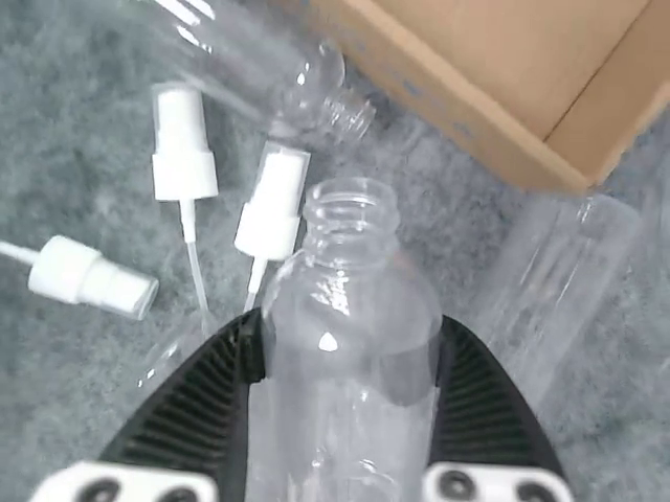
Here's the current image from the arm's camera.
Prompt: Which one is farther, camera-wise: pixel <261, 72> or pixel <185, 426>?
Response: pixel <261, 72>

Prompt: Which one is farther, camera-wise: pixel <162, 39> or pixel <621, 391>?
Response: pixel <621, 391>

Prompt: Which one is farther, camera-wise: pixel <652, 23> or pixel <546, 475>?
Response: pixel <652, 23>

